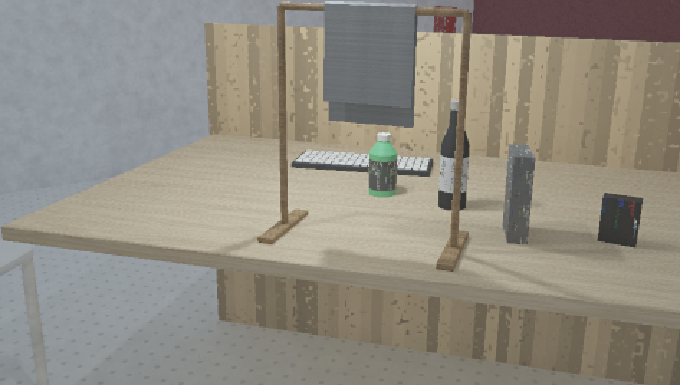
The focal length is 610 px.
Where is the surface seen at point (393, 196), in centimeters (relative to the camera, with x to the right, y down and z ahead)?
(12.2, 0.7, 138.1)

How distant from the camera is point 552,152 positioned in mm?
1656

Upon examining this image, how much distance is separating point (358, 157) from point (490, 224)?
523 mm

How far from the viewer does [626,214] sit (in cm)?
109.4

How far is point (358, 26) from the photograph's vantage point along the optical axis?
1.017 metres

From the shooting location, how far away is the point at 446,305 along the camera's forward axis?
189.2 cm

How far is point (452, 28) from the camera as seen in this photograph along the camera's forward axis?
9.270 ft

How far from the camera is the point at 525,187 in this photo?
3.562 feet

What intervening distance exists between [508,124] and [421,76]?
0.276m

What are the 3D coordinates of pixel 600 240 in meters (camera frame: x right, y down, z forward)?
(0.493, 0.091, 1.131)

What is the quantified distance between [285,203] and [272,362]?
2.949ft

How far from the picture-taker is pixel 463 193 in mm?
1285

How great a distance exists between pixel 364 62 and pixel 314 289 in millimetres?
1123

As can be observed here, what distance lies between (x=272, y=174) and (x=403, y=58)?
0.623 meters

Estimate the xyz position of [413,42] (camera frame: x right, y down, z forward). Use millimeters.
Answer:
(122, -248, 992)

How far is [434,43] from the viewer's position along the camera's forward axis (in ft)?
5.448

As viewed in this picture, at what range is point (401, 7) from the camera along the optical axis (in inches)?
38.69
